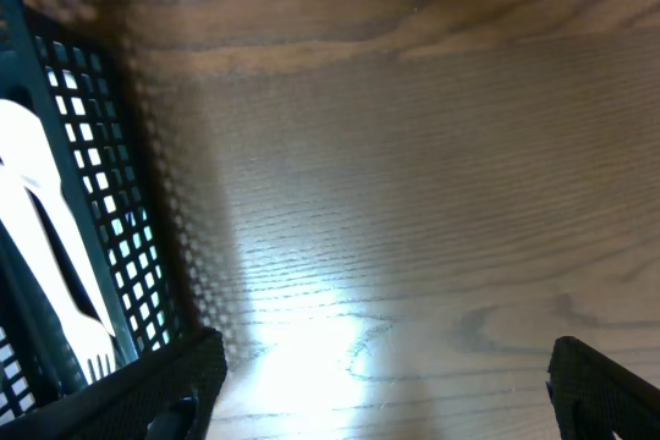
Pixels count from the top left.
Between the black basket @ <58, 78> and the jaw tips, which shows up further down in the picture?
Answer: the jaw tips
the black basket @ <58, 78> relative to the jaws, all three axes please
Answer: left: 0.145 m; up: 0.055 m; forward: 0.111 m
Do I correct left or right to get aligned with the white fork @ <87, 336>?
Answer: left
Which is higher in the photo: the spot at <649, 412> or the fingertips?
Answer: the fingertips
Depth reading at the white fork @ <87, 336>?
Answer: 0.260 m
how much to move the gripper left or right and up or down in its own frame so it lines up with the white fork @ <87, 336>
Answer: left: 0.197 m; down: 0.108 m
